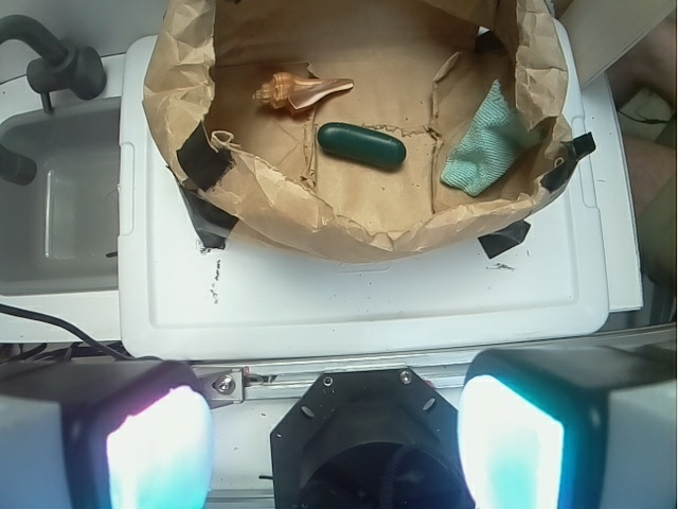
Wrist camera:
Operator: What depth would a depth sensor at the camera report for the cloth at (485, 150) (cm)?
Robot: 25.5 centimetres
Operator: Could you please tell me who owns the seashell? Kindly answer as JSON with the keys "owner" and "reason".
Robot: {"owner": null, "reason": "The photo can't show who owns the seashell."}
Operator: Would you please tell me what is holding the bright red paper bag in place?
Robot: The bag is brown; black tape holds it.
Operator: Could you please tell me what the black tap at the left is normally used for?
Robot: Dispensing water
